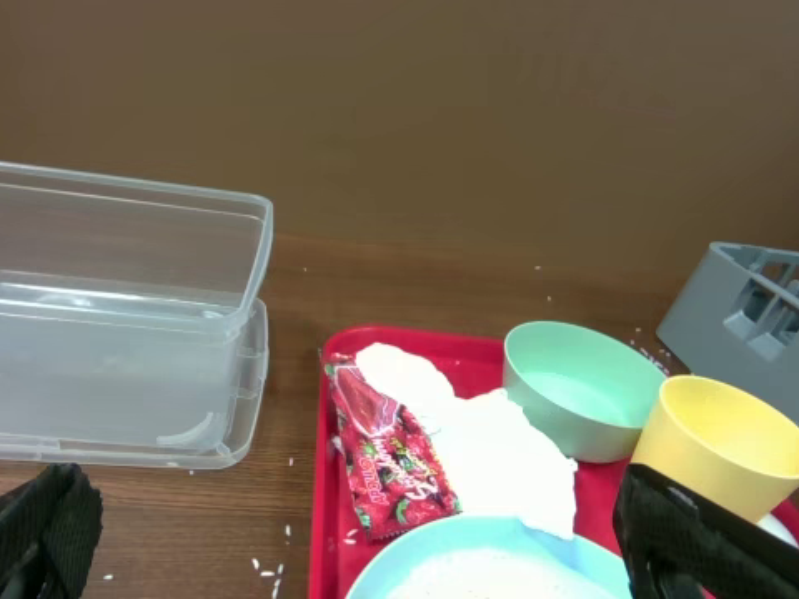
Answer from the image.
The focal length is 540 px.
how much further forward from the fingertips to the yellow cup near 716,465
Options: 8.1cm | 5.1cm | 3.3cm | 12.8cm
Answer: 12.8cm
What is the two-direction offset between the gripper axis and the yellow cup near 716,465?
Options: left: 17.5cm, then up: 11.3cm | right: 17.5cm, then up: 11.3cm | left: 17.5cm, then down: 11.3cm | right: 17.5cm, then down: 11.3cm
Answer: right: 17.5cm, then down: 11.3cm
